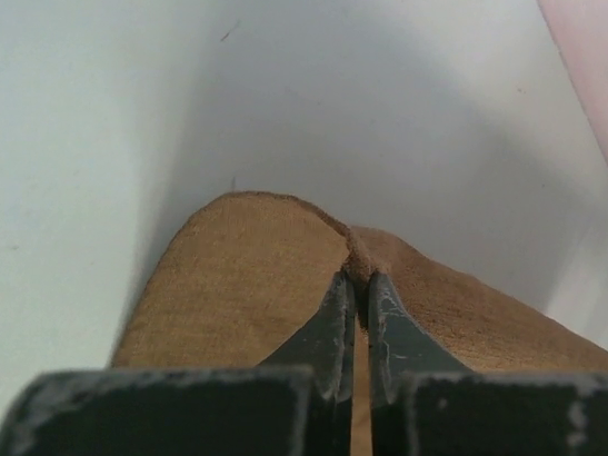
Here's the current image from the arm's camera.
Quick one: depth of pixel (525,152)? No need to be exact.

The camera is 40 centimetres from pixel (525,152).

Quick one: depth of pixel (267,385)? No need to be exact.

The camera is 3 centimetres from pixel (267,385).

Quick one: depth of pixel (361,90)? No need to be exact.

The camera is 27 centimetres from pixel (361,90).

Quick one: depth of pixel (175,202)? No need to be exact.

The camera is 23 centimetres from pixel (175,202).

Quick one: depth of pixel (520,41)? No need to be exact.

The camera is 34 centimetres from pixel (520,41).

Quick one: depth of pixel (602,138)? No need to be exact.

The camera is 48 centimetres from pixel (602,138).

